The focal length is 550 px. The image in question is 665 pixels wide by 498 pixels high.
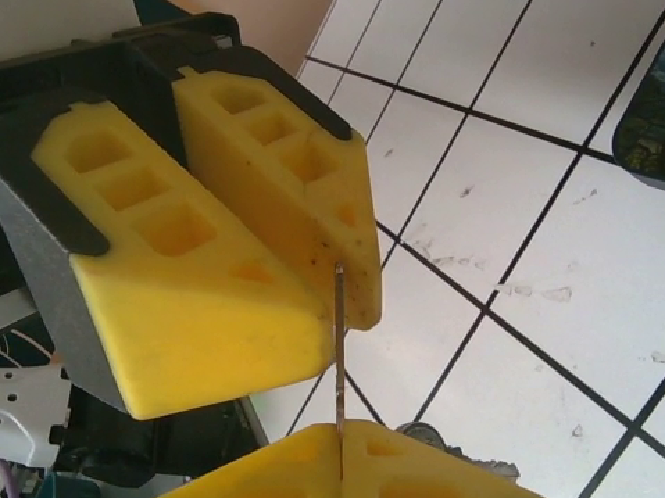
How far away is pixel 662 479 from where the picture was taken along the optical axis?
0.213 m

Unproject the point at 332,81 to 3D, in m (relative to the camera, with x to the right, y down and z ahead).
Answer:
(0.000, -0.168, 0.549)

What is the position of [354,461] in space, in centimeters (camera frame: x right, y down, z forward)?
(0.3, 2.9, 7.5)

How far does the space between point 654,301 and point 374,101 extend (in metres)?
0.298

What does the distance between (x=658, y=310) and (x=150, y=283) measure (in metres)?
0.228

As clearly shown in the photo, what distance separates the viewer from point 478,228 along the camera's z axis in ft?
1.089

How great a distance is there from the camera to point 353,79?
1.690 feet

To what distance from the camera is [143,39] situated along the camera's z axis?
0.423 ft

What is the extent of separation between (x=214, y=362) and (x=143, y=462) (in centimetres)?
37.3

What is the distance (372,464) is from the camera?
75 mm

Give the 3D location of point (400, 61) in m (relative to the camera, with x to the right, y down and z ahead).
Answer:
(0.057, -0.157, 0.459)

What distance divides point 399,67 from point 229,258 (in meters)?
0.410

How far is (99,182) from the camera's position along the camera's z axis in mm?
90

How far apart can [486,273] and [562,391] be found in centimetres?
8.2

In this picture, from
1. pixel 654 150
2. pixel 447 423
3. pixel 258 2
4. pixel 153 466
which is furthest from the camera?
pixel 258 2

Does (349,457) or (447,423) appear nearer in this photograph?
(349,457)

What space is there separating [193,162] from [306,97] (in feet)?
0.094

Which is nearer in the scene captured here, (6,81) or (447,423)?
(6,81)

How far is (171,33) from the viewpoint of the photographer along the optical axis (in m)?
0.136

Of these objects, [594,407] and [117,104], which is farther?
[594,407]

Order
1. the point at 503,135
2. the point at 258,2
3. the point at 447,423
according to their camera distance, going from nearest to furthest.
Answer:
the point at 447,423 → the point at 503,135 → the point at 258,2

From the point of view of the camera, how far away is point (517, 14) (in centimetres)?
36.0

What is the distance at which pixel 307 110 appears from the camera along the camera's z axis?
0.390 feet
